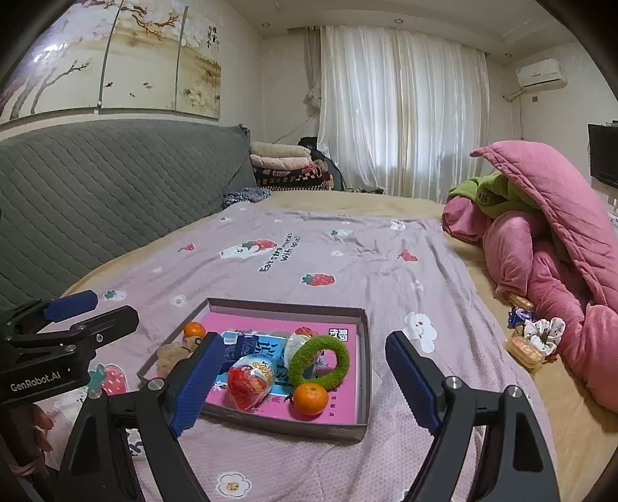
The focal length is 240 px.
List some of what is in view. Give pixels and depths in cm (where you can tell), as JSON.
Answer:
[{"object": "fuzzy green ring", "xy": [320, 362]}, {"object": "orange", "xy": [310, 398], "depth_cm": 23.2}]

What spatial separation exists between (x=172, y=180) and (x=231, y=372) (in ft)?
3.56

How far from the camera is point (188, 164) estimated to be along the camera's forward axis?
107.7 cm

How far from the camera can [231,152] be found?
4.952 feet

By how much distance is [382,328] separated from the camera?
0.39m

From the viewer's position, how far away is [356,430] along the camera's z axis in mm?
199

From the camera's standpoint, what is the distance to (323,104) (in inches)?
88.54

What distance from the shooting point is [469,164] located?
2198 mm

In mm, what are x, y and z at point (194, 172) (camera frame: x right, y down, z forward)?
(-626, -543, 1134)

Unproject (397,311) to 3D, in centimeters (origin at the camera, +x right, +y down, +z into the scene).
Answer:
(17.4, 7.9, 42.8)

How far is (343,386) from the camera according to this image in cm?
27.7

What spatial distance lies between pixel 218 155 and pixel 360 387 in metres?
1.55

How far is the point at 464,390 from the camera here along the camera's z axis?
0.208 feet

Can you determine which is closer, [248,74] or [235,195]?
[235,195]

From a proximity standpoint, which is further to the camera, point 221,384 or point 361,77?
point 361,77

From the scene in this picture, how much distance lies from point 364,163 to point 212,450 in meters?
2.82

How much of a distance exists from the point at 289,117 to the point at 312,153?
74.4 centimetres
